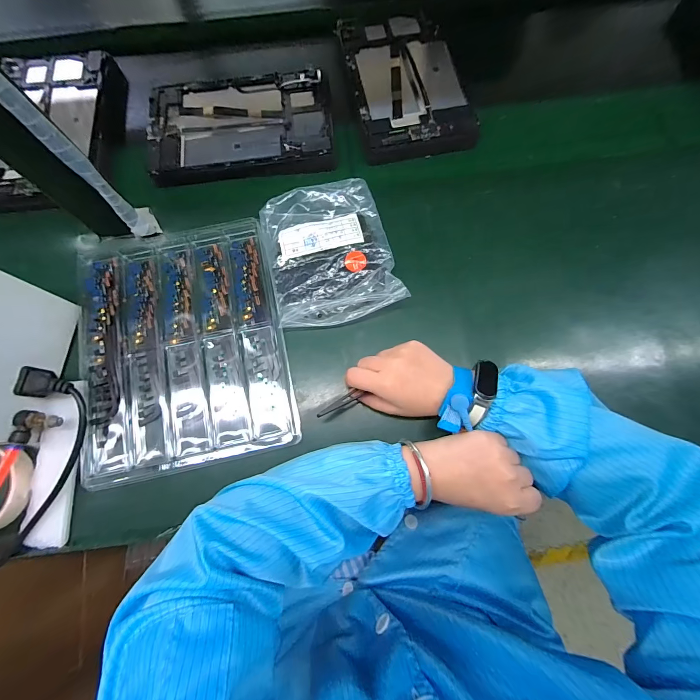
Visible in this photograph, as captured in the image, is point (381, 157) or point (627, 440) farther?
point (381, 157)

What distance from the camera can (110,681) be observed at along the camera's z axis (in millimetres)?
209

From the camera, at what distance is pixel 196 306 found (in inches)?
14.74

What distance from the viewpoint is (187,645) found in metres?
0.204

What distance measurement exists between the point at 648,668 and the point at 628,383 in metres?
0.243

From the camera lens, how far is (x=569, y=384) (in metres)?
0.281

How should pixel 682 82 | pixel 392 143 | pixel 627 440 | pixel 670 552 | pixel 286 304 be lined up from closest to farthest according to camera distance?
pixel 670 552 → pixel 627 440 → pixel 286 304 → pixel 392 143 → pixel 682 82

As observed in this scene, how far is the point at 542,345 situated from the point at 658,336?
0.134 metres

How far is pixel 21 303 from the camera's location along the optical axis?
1.028 feet

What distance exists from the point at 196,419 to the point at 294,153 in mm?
349

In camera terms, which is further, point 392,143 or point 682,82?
point 682,82

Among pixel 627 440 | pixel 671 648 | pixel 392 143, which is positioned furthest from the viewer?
pixel 392 143

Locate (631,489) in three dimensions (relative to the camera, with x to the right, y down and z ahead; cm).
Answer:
(23.4, 11.6, 26.5)

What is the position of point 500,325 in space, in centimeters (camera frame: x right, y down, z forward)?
(17.3, -2.8, 36.7)

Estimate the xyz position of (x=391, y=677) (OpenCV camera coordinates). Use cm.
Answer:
(3.4, 26.7, 25.9)

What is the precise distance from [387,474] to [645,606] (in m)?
0.196

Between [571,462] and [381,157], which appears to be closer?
[571,462]

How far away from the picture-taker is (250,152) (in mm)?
414

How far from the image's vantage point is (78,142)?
1.374 feet

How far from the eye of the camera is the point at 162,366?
0.351m

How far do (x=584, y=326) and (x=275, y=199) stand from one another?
39.0 cm

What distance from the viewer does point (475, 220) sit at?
0.399 meters

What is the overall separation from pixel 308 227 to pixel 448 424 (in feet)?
0.887
